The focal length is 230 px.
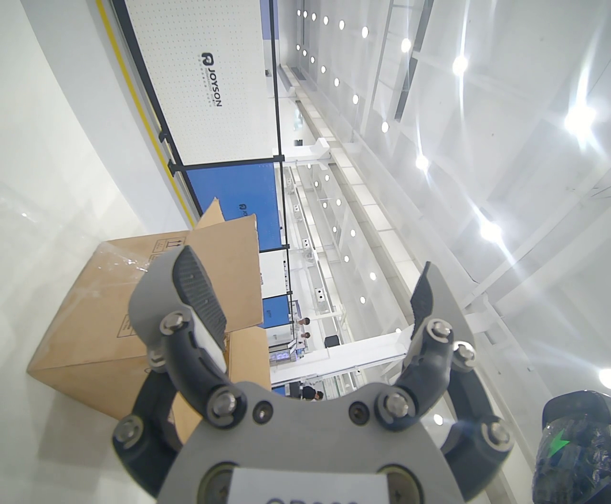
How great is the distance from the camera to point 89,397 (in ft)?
0.906

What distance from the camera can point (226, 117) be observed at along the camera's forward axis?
2.111 meters

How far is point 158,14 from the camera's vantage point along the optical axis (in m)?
1.462

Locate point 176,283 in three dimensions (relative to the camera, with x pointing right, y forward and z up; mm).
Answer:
(-53, 88, -12)

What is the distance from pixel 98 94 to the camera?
1.290 meters

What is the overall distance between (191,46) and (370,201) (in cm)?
446.6

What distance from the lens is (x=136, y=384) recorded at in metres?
0.268

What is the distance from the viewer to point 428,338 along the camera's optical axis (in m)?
0.077

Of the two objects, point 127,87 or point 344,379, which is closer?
point 127,87

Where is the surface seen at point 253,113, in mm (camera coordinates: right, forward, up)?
(-550, 2144, 1327)

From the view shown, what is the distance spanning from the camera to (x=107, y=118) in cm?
137.9

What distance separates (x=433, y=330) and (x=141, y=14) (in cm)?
251.0

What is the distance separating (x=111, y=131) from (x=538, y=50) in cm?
385.4

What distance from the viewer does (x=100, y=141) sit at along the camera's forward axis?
1299 millimetres

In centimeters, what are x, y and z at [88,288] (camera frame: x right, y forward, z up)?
(-28.2, 27.4, -4.7)

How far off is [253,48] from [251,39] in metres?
0.065

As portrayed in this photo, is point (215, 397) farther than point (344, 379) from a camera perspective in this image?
No

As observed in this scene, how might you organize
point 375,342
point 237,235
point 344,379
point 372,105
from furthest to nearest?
point 344,379, point 372,105, point 375,342, point 237,235

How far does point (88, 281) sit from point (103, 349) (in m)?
0.112

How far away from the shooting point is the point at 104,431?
32.5 cm

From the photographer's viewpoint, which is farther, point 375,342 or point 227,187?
point 375,342

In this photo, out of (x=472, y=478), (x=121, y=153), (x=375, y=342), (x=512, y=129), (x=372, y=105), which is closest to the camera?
(x=472, y=478)

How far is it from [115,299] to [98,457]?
0.263m
